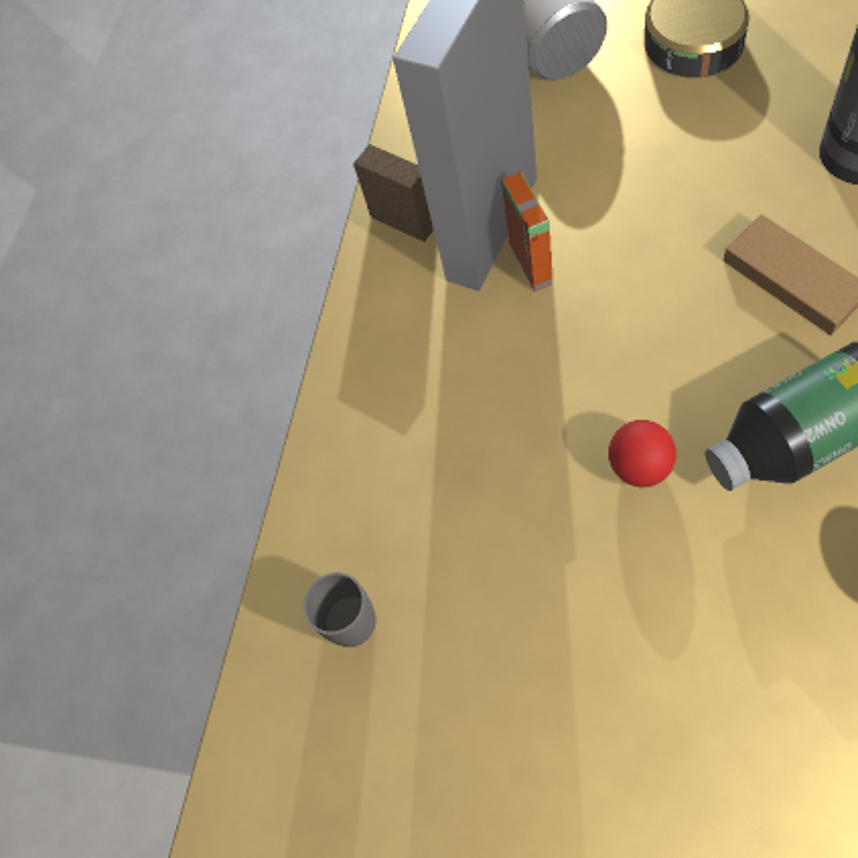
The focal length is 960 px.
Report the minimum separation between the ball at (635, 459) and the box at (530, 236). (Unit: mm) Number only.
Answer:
137
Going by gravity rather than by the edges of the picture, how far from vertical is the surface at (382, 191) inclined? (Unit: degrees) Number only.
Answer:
0
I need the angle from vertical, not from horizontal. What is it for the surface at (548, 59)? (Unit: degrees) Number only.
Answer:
0
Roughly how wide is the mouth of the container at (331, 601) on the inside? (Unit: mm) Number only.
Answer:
34
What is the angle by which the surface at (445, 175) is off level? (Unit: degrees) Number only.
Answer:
90
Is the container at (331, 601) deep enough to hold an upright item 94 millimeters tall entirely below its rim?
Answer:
No.
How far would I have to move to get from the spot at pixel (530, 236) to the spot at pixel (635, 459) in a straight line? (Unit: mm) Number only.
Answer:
170
